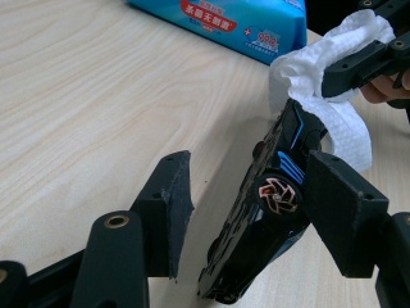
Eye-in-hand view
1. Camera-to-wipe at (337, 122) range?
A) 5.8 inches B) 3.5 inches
A
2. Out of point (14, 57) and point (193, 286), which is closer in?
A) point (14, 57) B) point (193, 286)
B
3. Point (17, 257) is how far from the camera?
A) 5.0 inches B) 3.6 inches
A
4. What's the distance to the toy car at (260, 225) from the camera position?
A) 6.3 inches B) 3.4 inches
B
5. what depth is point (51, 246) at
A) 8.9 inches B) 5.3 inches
B
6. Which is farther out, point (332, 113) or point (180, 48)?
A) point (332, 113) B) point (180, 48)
B
